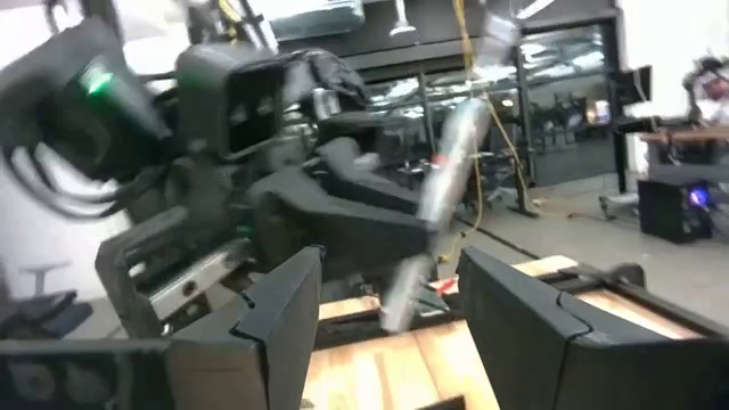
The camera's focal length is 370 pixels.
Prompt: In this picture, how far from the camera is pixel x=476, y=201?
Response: About 191.3in

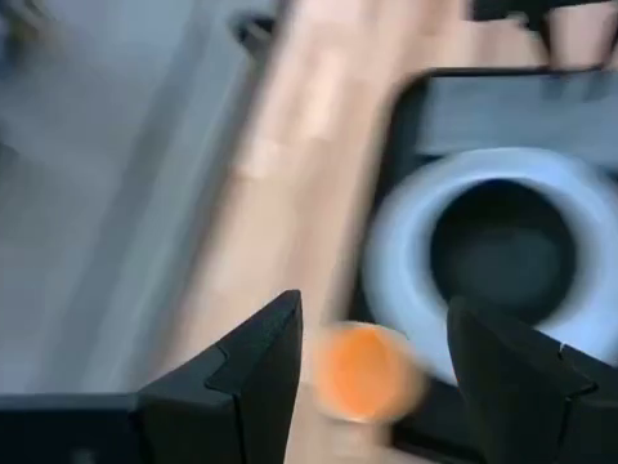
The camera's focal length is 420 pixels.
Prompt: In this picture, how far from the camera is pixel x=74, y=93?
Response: About 100.3in

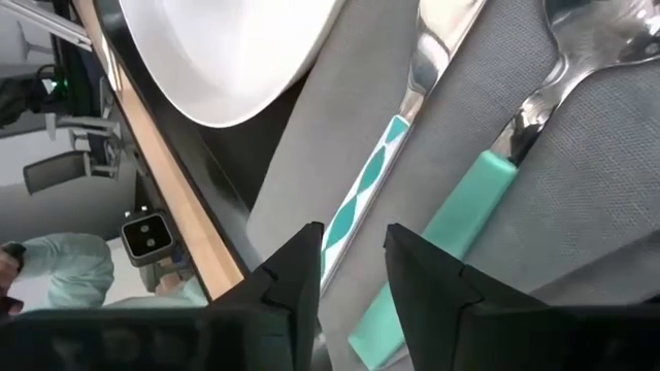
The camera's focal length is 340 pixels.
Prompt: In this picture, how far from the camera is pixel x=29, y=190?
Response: About 120.9in

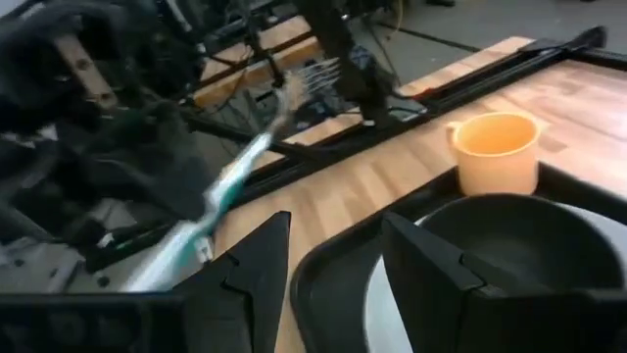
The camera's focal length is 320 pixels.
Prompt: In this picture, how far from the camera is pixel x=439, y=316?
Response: About 2.8in

